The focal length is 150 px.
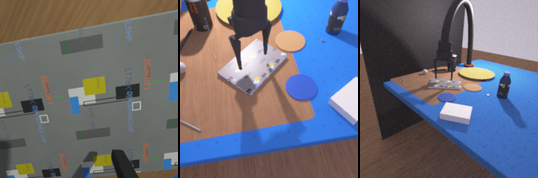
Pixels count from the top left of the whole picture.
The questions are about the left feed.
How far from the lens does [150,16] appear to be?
99mm

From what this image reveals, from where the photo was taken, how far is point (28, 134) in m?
0.117

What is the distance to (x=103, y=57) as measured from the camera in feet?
0.337

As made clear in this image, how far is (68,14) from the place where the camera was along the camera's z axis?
0.100 meters

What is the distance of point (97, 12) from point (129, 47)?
1.25 inches

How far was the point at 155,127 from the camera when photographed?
128mm

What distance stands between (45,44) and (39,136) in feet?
0.240

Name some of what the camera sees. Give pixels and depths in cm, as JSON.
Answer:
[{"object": "book", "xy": [69, 98], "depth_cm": 11.0}]

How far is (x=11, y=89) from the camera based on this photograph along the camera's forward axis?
10.1cm

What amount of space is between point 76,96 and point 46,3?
65 mm

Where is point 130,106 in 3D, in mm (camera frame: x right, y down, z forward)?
(30, 13, 119)

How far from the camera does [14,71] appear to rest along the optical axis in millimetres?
97

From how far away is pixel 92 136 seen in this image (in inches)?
4.91

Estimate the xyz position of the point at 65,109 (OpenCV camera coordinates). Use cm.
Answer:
(-1.8, 1.6, 11.3)
